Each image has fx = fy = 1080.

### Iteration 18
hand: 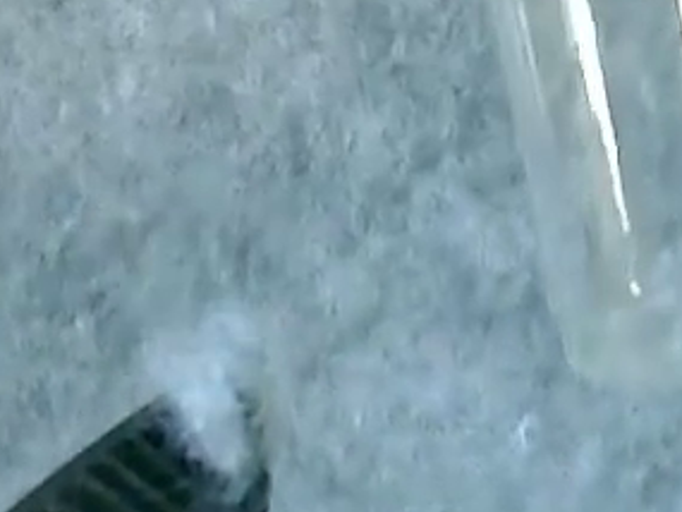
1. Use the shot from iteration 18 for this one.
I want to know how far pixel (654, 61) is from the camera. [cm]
19.0 centimeters

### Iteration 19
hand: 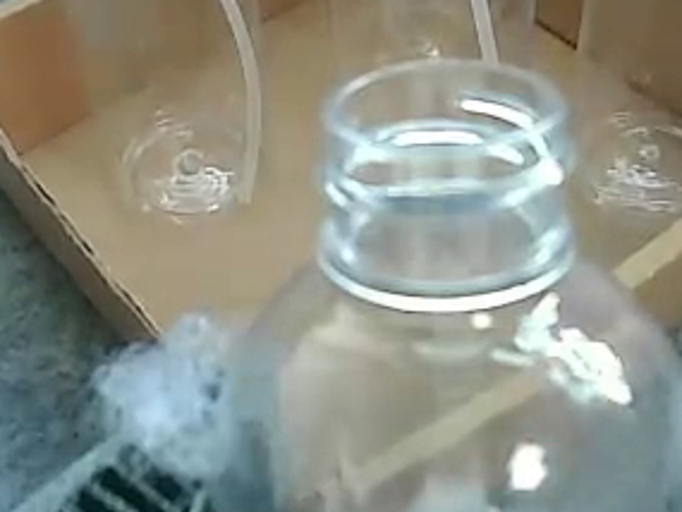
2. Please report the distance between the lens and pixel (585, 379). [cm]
10.9 centimeters
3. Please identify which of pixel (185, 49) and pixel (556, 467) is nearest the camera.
pixel (556, 467)
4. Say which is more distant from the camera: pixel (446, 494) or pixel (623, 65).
pixel (623, 65)
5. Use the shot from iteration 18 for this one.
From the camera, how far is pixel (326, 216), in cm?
19.9 centimeters

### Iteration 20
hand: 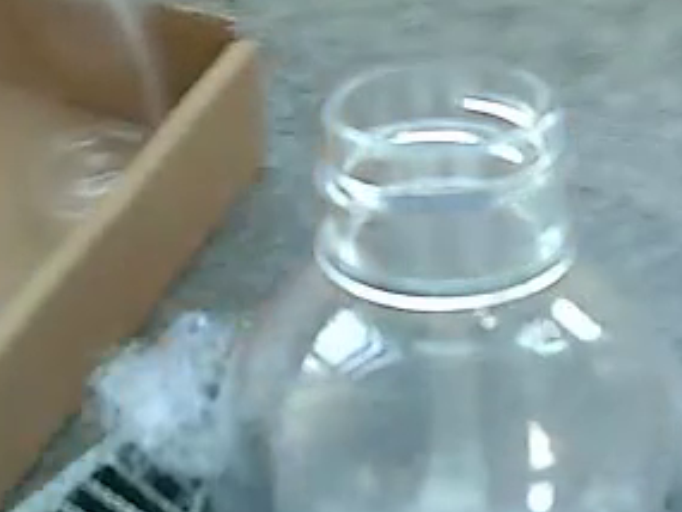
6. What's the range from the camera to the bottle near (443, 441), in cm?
10.9 centimeters
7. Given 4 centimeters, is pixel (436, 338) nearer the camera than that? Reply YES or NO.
NO
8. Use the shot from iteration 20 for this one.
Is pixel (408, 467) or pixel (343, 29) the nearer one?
pixel (408, 467)
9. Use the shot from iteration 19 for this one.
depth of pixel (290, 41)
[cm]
30.9 centimeters
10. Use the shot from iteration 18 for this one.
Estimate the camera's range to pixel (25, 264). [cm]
20.4 centimeters
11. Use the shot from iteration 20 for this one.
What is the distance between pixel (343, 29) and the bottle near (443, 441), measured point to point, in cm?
22.1 centimeters
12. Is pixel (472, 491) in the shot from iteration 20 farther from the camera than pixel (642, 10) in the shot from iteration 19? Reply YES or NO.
NO
